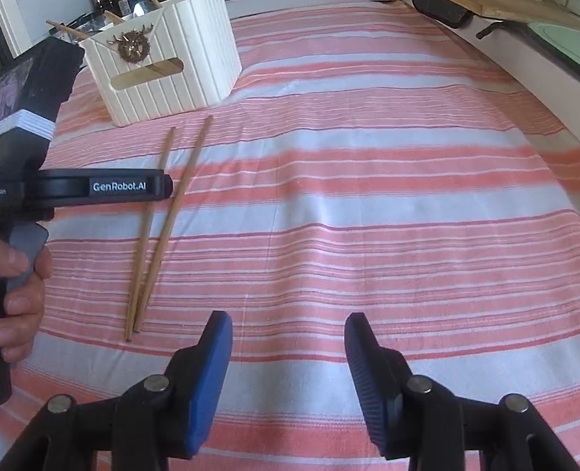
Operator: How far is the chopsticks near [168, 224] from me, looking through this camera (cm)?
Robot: 22.4 centimetres
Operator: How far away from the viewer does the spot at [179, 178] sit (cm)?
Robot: 26.0 centimetres
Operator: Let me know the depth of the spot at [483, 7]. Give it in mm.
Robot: 301 millimetres
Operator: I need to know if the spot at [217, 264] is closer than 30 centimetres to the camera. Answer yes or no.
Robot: yes
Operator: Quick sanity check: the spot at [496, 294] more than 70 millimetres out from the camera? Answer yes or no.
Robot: yes
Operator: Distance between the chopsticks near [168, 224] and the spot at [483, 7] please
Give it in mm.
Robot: 442 millimetres
